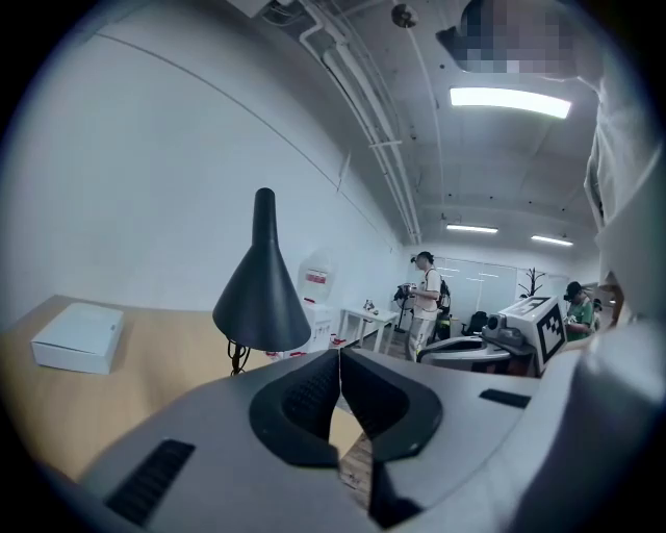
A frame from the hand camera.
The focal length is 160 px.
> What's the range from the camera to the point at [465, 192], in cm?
291.2 cm
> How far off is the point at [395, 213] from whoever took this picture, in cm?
369.6 cm
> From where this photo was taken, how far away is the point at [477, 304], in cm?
342.4 cm
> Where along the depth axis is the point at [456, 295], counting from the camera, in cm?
377.2 cm
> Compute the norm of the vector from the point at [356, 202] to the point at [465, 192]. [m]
3.105 m
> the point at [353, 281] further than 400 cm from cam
No
